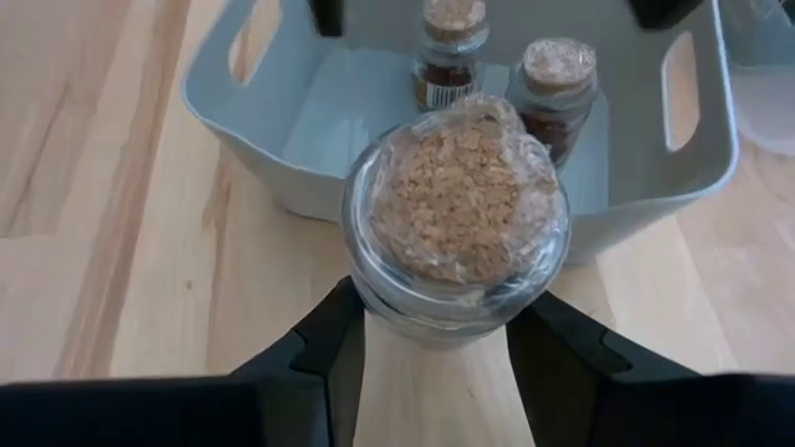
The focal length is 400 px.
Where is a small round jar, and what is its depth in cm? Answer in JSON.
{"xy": [553, 88], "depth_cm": 16.7}
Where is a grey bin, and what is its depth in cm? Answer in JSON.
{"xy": [324, 94], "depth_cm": 25.0}
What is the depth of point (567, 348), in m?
0.07
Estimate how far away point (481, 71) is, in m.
0.24
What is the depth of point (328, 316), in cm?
8.1
